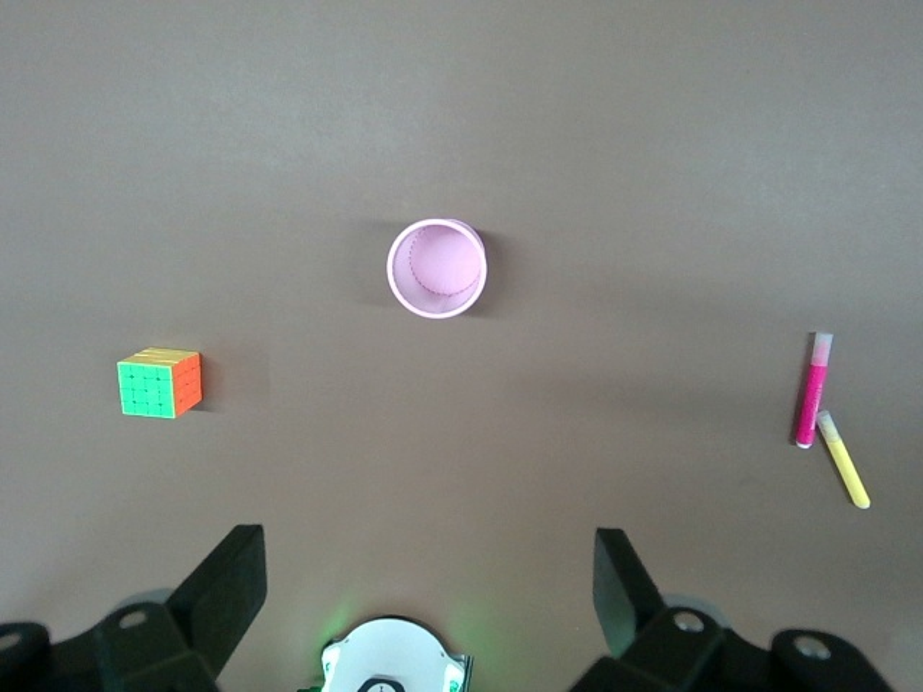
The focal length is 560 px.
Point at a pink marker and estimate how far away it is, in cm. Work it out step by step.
Position in the image: (822, 339)
Opposite edges: (802, 447), (825, 333)
Size in the image = sqrt((825 - 802)^2 + (447 - 333)^2) = 116 px
True size: about 13.0 cm
Depth = focal length * true size / size in the image = 560 * 13.0 / 116 = 62.8 cm
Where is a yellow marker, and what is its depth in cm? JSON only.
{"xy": [831, 436], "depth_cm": 62.1}
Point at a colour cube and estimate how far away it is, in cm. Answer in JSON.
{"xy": [162, 378], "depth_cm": 59.5}
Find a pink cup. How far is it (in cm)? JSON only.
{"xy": [437, 260], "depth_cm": 59.5}
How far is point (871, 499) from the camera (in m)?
0.641
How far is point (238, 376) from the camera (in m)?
0.651
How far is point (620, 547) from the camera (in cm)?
13.7
